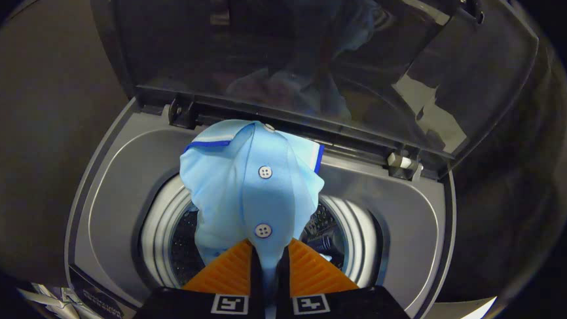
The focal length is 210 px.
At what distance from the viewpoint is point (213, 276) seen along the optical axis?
87 mm

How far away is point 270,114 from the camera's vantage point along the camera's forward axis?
20.3cm

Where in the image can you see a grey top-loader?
[110, 199]

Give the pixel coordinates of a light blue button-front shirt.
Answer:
[247, 185]

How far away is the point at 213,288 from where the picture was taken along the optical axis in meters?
0.077

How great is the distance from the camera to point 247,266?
0.322 feet

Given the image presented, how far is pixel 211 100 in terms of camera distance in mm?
197

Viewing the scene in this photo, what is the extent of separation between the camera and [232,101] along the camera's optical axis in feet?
0.640

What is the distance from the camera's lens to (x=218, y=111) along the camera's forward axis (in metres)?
0.208

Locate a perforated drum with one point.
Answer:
(176, 238)

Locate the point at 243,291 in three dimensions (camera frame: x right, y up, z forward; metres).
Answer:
(-0.017, -0.067, 0.076)

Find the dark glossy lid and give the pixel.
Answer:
[306, 29]

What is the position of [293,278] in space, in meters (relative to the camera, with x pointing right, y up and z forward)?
(0.006, -0.065, 0.088)

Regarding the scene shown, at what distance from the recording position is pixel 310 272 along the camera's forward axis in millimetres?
93
